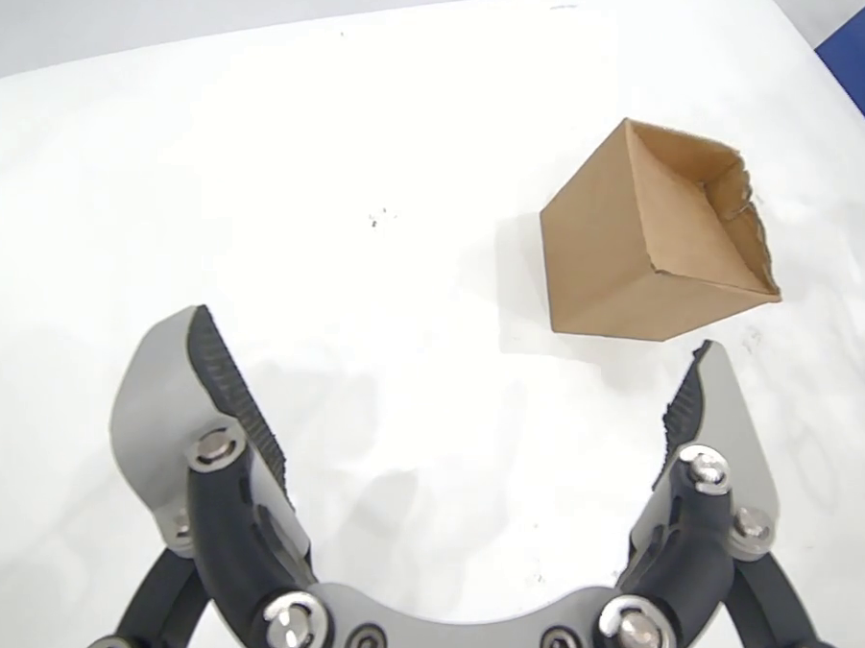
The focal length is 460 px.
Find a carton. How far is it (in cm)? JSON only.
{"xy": [651, 262], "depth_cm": 19.4}
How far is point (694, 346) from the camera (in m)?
0.294
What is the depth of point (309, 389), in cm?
20.3
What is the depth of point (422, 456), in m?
0.211
